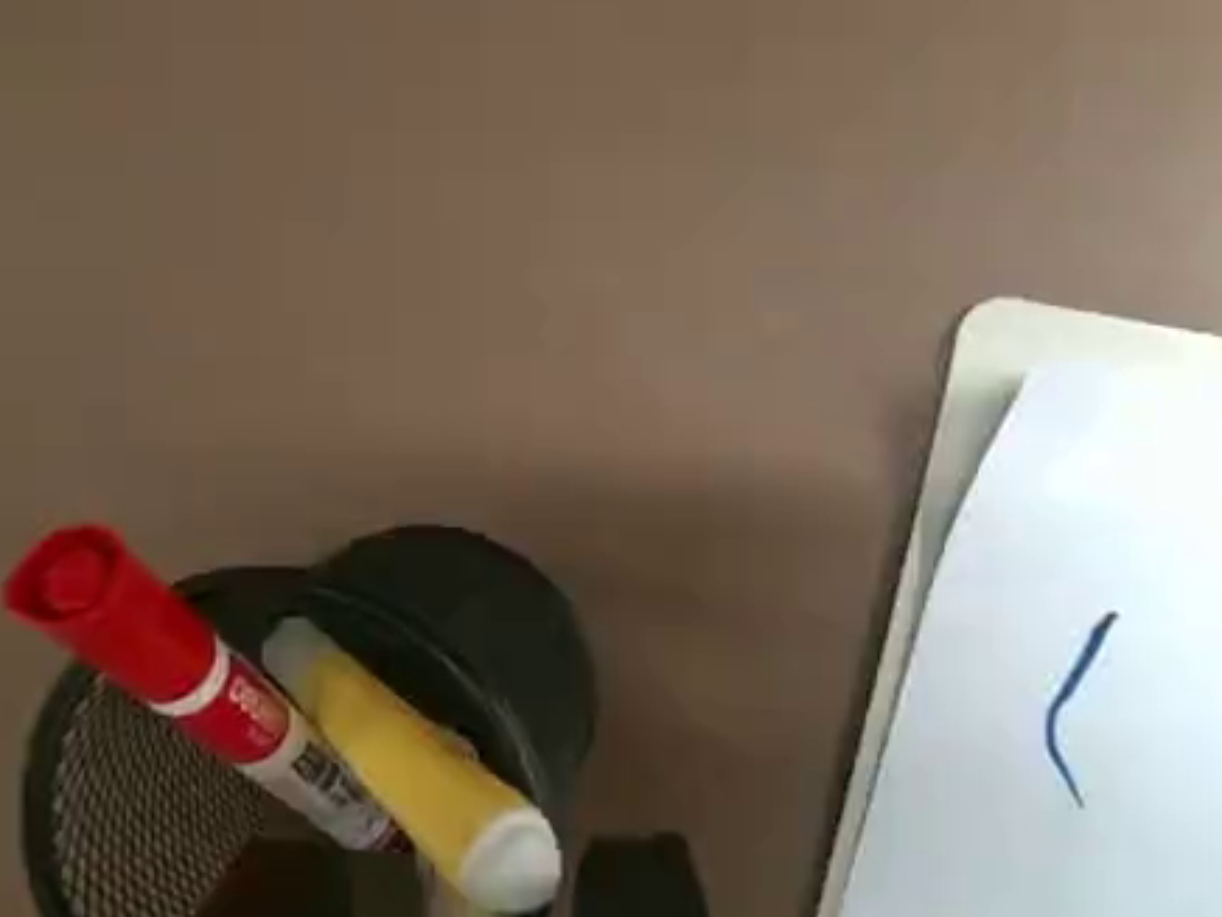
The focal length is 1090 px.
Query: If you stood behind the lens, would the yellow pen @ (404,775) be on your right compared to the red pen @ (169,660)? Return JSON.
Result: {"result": "yes"}
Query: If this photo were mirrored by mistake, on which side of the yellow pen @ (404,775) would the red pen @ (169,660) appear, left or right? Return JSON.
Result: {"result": "right"}
